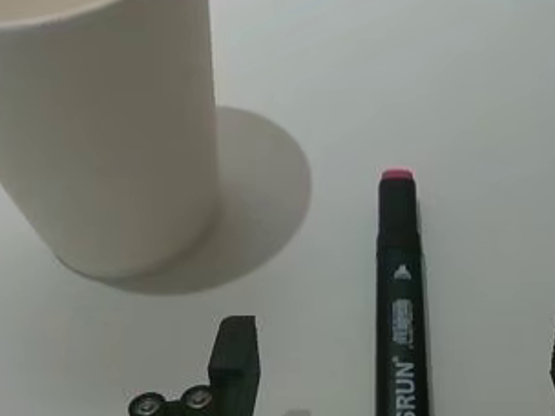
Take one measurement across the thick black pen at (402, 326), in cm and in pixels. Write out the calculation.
Real span ≈ 1.4 cm
Opposite edges: (376, 326), (424, 326)
Span in pixels = 424 - 376 = 48 px
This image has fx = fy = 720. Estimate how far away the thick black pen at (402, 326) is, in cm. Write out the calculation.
Depth = focal length · real span / span in pixels = 720 · 1.4 / 48 = 21.0 cm
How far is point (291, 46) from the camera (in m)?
0.332
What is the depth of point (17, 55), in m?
0.158
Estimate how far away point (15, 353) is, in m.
0.225
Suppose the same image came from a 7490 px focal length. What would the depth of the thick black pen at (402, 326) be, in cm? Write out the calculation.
Depth = focal length · real span / span in pixels = 7490 · 1.4 / 48 = 218.5 cm
